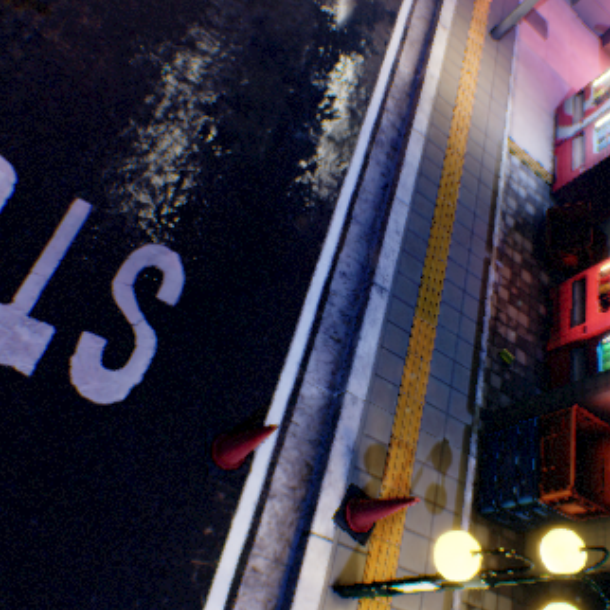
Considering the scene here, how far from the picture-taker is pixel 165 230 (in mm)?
5846

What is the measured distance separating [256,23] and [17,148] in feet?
11.7

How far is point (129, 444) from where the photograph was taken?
4905 millimetres

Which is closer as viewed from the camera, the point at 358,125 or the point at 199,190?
the point at 199,190

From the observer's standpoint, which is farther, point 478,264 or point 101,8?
point 478,264

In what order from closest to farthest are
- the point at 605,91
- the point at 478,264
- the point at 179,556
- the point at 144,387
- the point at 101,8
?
the point at 179,556
the point at 144,387
the point at 101,8
the point at 478,264
the point at 605,91

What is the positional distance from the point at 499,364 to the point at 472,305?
803 millimetres

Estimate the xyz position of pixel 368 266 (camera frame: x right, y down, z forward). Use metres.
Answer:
(0.77, -0.44, 6.99)

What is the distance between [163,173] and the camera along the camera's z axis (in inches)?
240

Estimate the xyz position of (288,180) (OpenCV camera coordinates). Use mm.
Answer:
(-130, -1374, 6905)

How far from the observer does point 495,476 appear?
6.08 meters

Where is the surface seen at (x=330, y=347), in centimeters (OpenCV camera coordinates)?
(30, 45, 625)

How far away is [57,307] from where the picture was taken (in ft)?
16.6

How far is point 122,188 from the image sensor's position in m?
5.80

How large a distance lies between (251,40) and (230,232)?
2.75 metres

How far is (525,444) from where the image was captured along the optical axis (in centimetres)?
594

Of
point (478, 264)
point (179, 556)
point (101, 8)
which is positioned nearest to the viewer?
point (179, 556)

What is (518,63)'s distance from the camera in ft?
35.4

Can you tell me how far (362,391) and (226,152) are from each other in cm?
288

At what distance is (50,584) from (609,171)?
28.9ft

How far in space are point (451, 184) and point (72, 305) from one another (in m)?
5.17

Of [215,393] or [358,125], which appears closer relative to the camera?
[215,393]

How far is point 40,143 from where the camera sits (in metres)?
5.58
